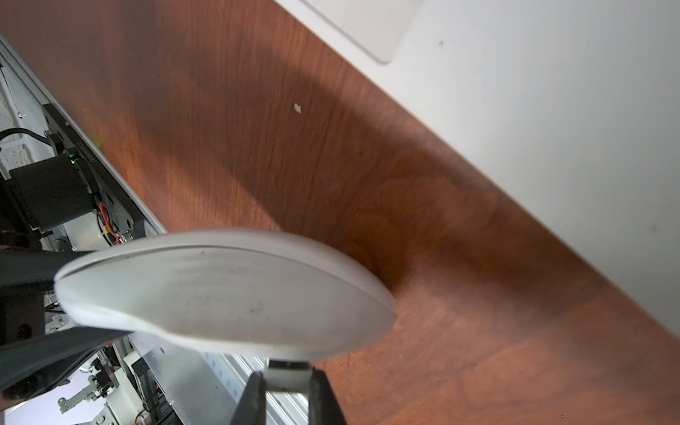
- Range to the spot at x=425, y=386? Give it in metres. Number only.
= 0.134
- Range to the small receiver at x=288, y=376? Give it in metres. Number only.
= 0.083
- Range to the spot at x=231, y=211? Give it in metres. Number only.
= 0.168
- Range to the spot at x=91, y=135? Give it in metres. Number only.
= 0.263
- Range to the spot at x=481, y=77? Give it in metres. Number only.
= 0.070
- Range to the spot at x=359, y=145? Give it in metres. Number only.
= 0.105
